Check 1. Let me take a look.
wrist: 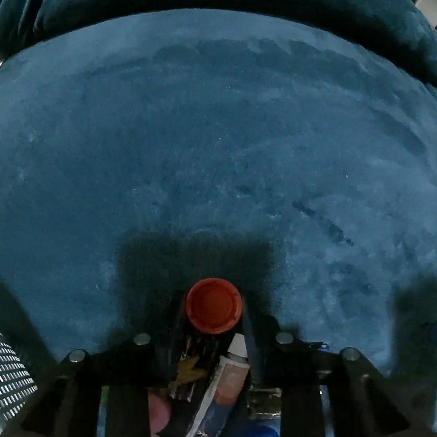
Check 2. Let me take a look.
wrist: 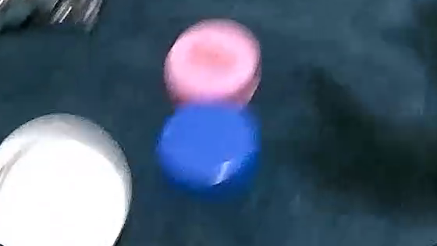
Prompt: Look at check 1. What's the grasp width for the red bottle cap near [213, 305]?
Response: About 30 mm

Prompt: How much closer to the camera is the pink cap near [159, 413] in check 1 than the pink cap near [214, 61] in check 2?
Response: 60 mm

